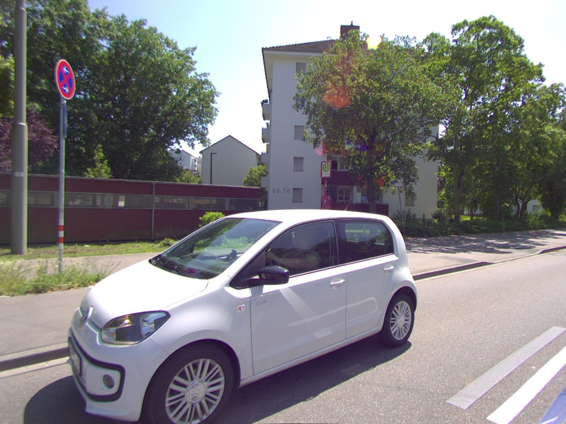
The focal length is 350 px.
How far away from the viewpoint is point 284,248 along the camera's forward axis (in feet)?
14.8

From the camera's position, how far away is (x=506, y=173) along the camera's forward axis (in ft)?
73.6

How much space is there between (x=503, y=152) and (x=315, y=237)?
2380 centimetres

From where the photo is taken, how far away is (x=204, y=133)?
51761 millimetres

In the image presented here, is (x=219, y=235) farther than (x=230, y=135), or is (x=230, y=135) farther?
(x=230, y=135)

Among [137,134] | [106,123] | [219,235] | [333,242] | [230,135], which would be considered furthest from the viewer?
[230,135]

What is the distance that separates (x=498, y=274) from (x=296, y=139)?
2383 cm

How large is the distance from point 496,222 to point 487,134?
585cm

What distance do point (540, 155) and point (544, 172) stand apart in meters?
9.72

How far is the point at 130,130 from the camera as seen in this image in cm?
4369

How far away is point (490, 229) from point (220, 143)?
57420 millimetres

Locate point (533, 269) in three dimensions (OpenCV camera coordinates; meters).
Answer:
(6.84, 1.50, 9.28)

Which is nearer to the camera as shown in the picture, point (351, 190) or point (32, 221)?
point (32, 221)

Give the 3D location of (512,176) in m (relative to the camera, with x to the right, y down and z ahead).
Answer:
(15.43, -2.29, 22.85)

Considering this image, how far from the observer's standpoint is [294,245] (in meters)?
4.42

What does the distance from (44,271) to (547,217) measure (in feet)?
114

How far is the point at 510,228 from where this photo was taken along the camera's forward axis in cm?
2376

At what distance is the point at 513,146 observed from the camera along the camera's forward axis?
24.7 metres

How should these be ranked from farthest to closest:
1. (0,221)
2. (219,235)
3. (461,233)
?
(461,233), (0,221), (219,235)

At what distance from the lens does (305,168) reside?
1202 inches

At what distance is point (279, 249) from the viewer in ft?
14.8

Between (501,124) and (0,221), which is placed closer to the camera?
(0,221)

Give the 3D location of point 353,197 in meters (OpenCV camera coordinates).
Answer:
(6.19, -1.22, 30.44)
